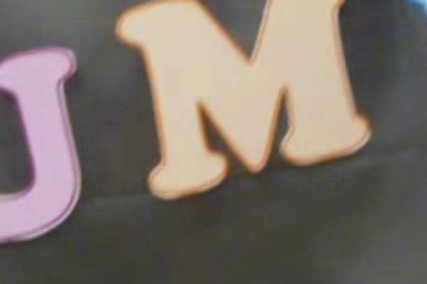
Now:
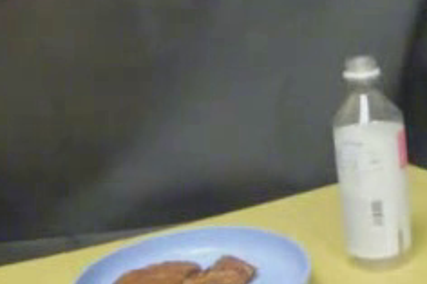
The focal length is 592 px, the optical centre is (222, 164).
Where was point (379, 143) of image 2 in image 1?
out of view
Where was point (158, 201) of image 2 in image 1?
out of view
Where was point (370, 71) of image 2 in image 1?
out of view
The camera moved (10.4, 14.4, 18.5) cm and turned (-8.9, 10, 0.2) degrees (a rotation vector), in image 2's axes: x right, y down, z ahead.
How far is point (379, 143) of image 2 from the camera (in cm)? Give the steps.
Match in image 1: out of view, so can't triangulate
Depth: about 48.4 cm
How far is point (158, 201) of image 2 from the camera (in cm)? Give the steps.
Match in image 1: out of view, so can't triangulate
Depth: about 80.6 cm
